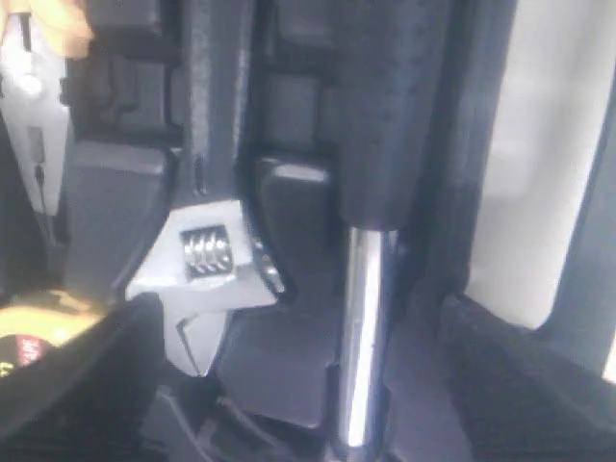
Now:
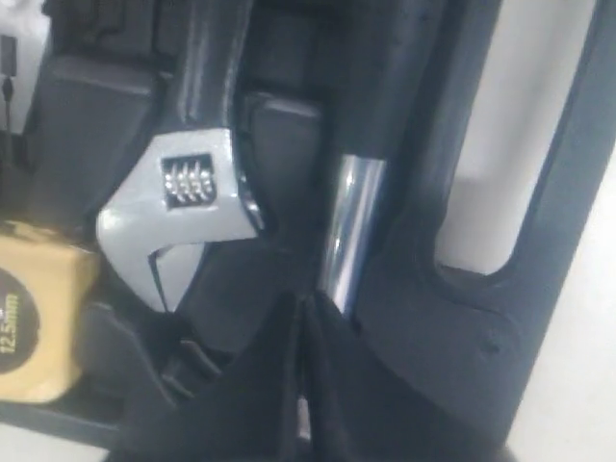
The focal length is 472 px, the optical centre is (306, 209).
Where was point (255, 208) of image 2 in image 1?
[273, 272]
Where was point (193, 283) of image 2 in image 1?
[221, 348]
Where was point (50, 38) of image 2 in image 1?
[71, 125]
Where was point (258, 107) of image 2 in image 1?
[266, 174]
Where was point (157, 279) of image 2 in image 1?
[186, 345]
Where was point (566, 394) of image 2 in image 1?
out of view
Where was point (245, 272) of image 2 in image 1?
[270, 337]
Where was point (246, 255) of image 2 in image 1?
[269, 320]
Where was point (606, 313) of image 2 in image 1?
out of view
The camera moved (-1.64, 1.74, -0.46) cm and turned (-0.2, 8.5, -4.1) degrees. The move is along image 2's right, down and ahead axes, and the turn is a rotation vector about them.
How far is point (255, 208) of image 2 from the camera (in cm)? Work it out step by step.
Same point in image 1: (273, 272)
Lens distortion: small
With the camera's turn undone = (273, 272) rotated by (0.2, -8.5, 4.1) degrees = (197, 267)
Disparity in y = 267 - 208 = 59 px
Pixels from centre = 267 - 209 = 58 px
Depth = (focal length * move down - pixels from centre * move ahead) / disparity = (472 * 1.74 - 58 * (-0.46)) / 59 = (821.28 - (-26.68)) / 59 = 847.96 / 59 = 14.4 cm
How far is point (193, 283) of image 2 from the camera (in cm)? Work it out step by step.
Same point in image 1: (221, 348)
Lens distortion: small
With the camera's turn undone = (221, 348) rotated by (0.2, -8.5, 4.1) degrees = (136, 343)
Disparity in y = 343 - 283 = 60 px
Pixels from centre = 343 - 209 = 134 px
Depth = (focal length * move down - pixels from centre * move ahead) / disparity = (472 * 1.74 - 134 * (-0.46)) / 60 = (821.28 - (-61.64)) / 60 = 882.92 / 60 = 14.7 cm
